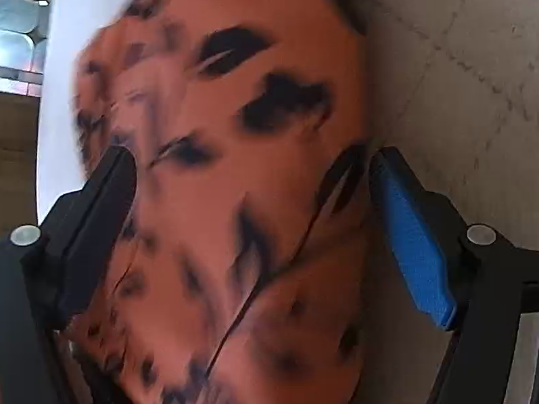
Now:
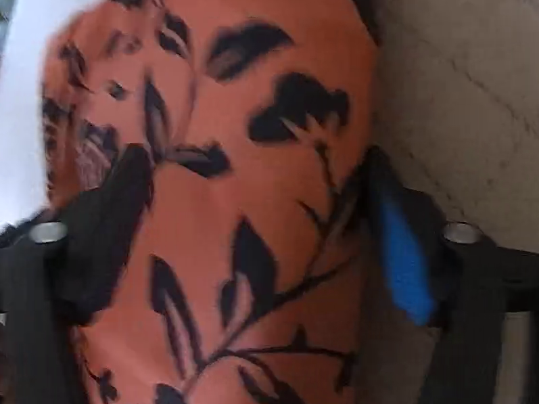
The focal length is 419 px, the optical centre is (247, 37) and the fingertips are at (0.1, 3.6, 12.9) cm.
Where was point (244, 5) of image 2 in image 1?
[230, 9]
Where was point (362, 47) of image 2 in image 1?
[345, 39]
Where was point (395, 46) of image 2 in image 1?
[380, 33]
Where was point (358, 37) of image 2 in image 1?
[340, 30]
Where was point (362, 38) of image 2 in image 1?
[344, 30]
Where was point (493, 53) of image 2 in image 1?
[473, 32]
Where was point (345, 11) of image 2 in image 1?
[326, 6]
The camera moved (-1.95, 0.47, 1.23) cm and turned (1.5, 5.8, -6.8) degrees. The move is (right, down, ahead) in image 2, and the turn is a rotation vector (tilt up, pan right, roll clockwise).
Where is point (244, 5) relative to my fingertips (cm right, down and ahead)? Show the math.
Same point in image 1: (230, 9)
Lens distortion: small
With the camera's turn undone = (230, 9) rotated by (-1.5, -5.8, 6.8) degrees = (190, 15)
Parallax in x = 190 - 244 = -54 px
Pixels from centre = 190 - 247 = -57 px
Depth = (focal length * move right - pixels from centre * move ahead) / parallax = (419 * (-1.95) - (-57) * 1.23) / (-54) = (-817.05 - (-70.11)) / (-54) = -746.94 / (-54) = 13.8 cm
Right of the camera = (x - centre x) * depth / focal length = (244 - 247) * 13.8 / 419 = -0.1 cm
Down from the camera = (y - centre y) * depth / focal length = (5 - 37) * 13.8 / 419 = -1.1 cm
Offset = (right, down, depth) - fingertips = (-0.1, -1.1, 13.8) - (0.1, 3.6, 12.9) = (-0.2, -4.7, 0.9) cm
Would closing now pinch that exact spot? no
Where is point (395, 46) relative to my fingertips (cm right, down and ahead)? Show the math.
Same point in image 1: (380, 33)
Lens distortion: small
With the camera's turn undone = (380, 33) rotated by (-1.5, -5.8, 6.8) degrees = (334, 57)
Parallax in x = 334 - 395 = -61 px
Pixels from centre = 334 - 247 = 87 px
Depth = (focal length * move right - pixels from centre * move ahead) / parallax = (419 * (-1.95) - 87 * 1.23) / (-61) = (-817.05 - 107.01) / (-61) = -924.06 / (-61) = 15.1 cm
Right of the camera: about 5.6 cm
Down from the camera: about 0.3 cm
Offset = (right, down, depth) - fingertips = (5.6, 0.3, 15.1) - (0.1, 3.6, 12.9) = (5.5, -3.3, 2.2) cm
Would closing now pinch that exact spot? no
